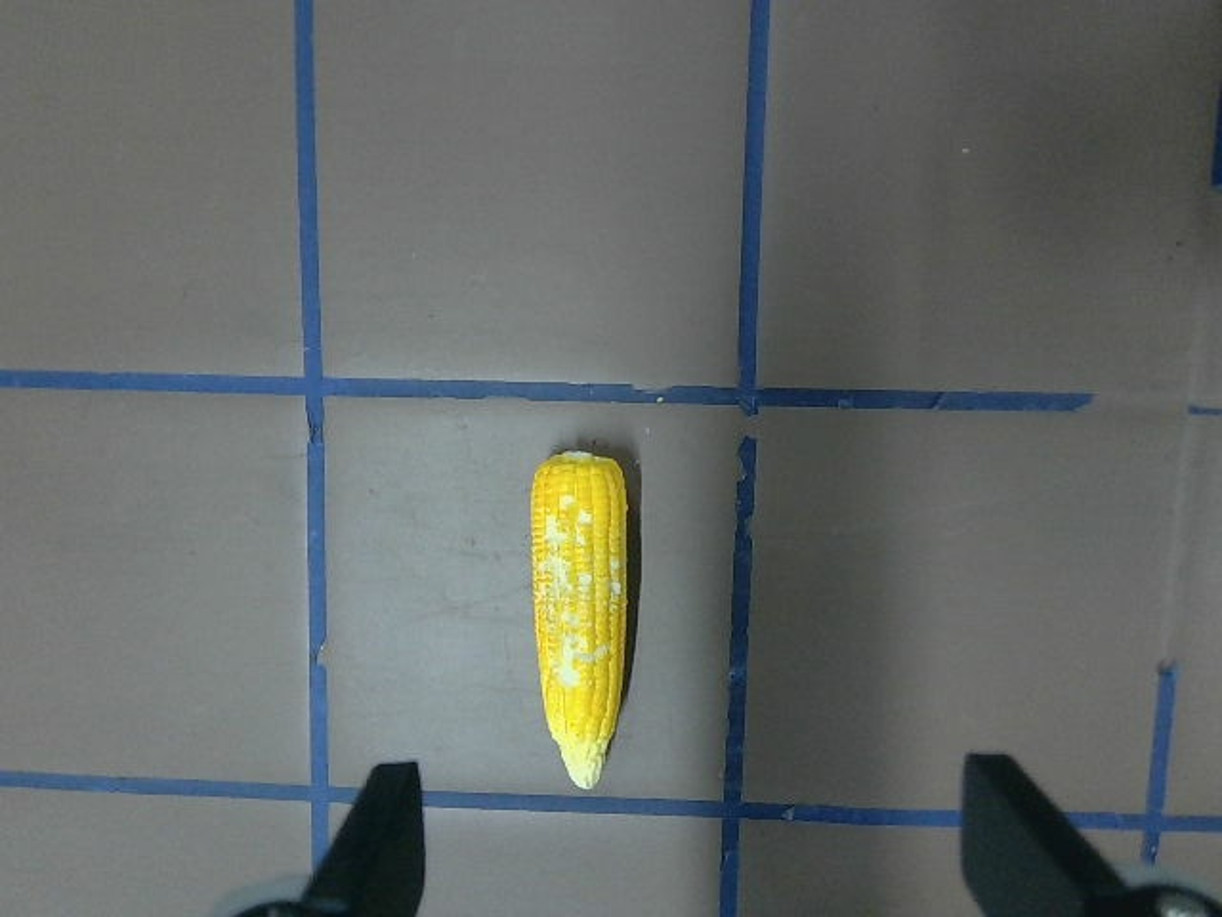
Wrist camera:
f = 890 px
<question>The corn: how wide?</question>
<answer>Roughly 5.2 cm</answer>
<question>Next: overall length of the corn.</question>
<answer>Roughly 20.4 cm</answer>
